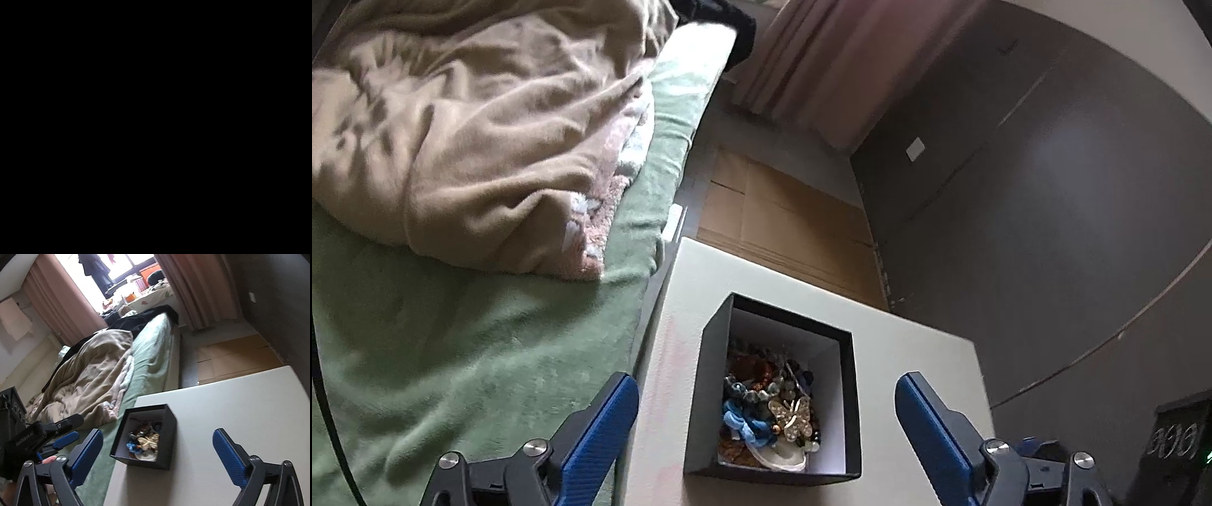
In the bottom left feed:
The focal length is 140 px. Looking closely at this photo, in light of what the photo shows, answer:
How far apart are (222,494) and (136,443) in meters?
0.189

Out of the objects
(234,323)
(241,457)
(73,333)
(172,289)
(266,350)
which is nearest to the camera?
(241,457)

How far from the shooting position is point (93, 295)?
1751 millimetres

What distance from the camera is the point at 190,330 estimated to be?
147.9 cm

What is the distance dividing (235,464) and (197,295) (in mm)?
1522

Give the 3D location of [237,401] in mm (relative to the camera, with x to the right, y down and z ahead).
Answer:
(167, 41, 241)

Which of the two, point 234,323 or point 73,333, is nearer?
point 234,323

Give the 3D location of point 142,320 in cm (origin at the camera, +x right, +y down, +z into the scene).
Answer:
(-10.5, -49.4, 105.1)

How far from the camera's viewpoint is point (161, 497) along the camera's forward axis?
0.172 meters

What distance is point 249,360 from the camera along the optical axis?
0.837 meters

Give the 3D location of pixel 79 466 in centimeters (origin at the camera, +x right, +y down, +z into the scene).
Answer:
(-4.8, 5.2, 6.4)

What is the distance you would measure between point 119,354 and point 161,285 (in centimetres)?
119.3

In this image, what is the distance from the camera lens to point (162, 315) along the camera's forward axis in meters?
1.071

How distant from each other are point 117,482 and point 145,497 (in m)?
0.077

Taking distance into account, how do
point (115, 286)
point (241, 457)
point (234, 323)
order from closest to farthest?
point (241, 457) < point (234, 323) < point (115, 286)

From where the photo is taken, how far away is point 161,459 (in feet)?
0.642

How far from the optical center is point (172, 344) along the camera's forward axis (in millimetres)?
991

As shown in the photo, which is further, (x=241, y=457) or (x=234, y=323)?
(x=234, y=323)

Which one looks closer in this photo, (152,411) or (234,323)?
(152,411)

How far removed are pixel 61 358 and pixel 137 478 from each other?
1.192m

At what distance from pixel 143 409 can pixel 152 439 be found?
6.8 centimetres

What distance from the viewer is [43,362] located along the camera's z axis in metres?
1.661

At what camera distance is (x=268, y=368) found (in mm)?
699
